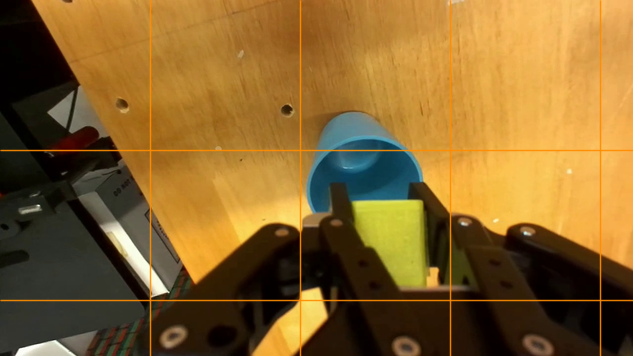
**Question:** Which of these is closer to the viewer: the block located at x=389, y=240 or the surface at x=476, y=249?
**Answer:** The surface at x=476, y=249, I think.

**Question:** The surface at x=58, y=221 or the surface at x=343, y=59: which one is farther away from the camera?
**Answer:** The more distant is the surface at x=58, y=221.

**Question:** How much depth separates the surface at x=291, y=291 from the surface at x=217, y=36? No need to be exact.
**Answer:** Approximately 18 cm.

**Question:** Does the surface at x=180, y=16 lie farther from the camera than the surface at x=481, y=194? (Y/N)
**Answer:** N

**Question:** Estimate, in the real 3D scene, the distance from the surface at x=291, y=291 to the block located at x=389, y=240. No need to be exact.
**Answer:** I get 5 cm.

